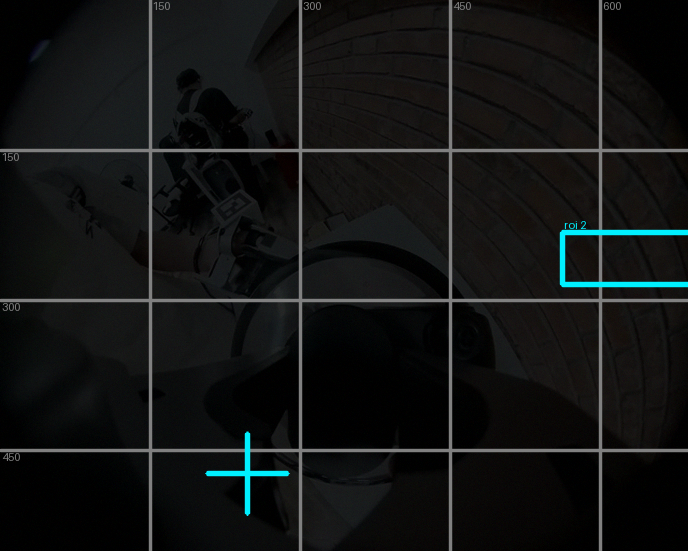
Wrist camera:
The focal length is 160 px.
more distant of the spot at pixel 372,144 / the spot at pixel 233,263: The spot at pixel 372,144
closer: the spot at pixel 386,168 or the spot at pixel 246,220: The spot at pixel 246,220
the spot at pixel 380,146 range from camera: 0.44m
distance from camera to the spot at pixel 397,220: 0.49m
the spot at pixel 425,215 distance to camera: 0.43m
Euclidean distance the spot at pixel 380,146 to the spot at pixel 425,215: 0.27m
